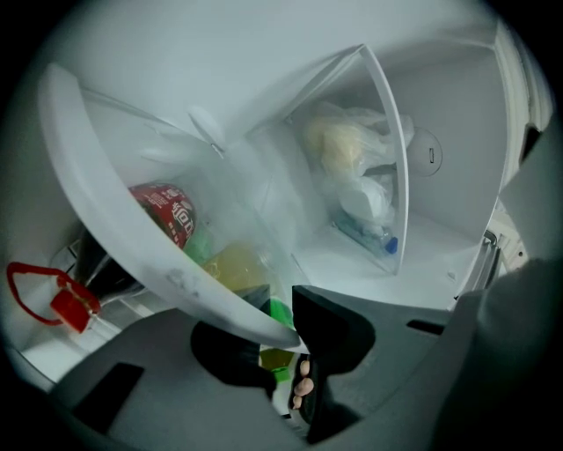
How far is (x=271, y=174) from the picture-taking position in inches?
14.20

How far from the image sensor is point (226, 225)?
1.216 ft

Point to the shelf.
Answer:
[180,280]

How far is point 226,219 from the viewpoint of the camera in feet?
1.20

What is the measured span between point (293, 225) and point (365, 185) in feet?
0.85

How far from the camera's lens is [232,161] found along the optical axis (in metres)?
0.32

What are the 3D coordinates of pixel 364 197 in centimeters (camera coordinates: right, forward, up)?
(16.7, 24.2, 5.4)

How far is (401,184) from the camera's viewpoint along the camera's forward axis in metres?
0.14

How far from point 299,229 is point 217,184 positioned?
0.29m

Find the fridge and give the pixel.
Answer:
(263, 62)

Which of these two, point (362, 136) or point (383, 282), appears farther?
point (383, 282)

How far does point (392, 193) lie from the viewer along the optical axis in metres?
0.23

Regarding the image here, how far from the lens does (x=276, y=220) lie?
1.377ft

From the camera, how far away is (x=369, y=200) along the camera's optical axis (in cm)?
23.5

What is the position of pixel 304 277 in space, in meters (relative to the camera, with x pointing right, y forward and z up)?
(0.069, 0.380, -0.161)

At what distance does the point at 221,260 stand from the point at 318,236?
0.39 metres

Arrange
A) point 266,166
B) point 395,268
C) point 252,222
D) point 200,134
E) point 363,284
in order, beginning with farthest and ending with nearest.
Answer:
point 252,222 > point 266,166 > point 363,284 > point 395,268 > point 200,134

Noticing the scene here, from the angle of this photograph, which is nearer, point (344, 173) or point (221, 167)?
point (344, 173)

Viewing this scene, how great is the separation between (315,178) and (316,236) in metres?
0.21
